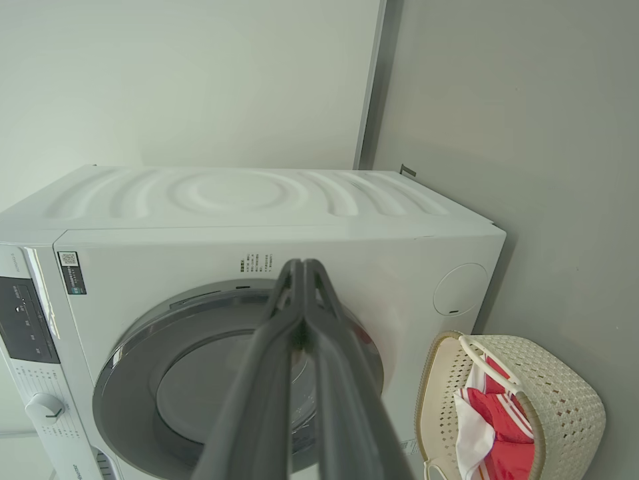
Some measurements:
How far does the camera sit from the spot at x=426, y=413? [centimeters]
50.5
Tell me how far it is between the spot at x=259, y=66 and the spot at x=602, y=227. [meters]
0.598
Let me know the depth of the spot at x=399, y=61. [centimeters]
66.7
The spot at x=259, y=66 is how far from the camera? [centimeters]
63.7
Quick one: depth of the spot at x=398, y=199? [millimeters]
483
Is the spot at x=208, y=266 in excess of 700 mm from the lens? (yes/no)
no
